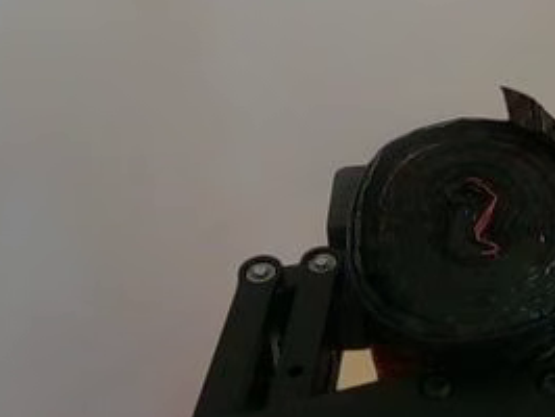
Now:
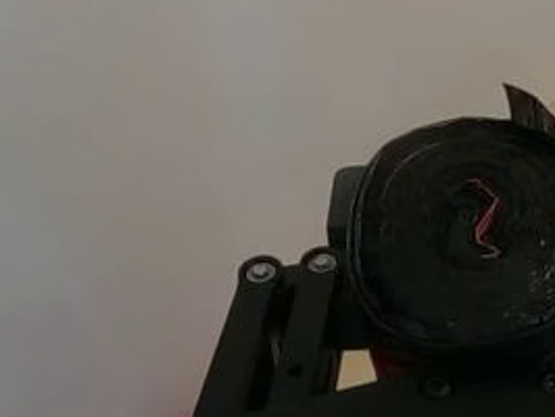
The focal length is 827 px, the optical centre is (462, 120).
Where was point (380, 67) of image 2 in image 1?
[429, 66]
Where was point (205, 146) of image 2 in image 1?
[260, 140]
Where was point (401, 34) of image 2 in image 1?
[450, 34]
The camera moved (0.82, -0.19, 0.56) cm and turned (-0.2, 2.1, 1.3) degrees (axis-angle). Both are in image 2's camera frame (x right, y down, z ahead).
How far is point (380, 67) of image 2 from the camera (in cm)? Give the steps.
Match in image 1: (429, 66)
Lens distortion: small
With the camera's turn undone = (429, 66) rotated by (0.2, -2.1, -1.3) degrees = (397, 64)
Parallax in x = 397 - 380 = 17 px
Pixels from centre = 397 - 462 = -65 px
Depth = (focal length * move right - pixels from centre * move ahead) / parallax = (827 * 0.82 - (-65) * 0.56) / 17 = (678.14 - (-36.4)) / 17 = 714.54 / 17 = 42.0 cm
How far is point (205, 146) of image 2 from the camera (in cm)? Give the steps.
Match in image 1: (260, 140)
Lens distortion: small
With the camera's turn undone = (260, 140) rotated by (0.2, -2.1, -1.3) degrees = (228, 142)
Parallax in x = 228 - 205 = 23 px
Pixels from centre = 228 - 462 = -234 px
Depth = (focal length * move right - pixels from centre * move ahead) / parallax = (827 * 0.82 - (-234) * 0.56) / 23 = (678.14 - (-131.04)) / 23 = 809.18 / 23 = 35.2 cm
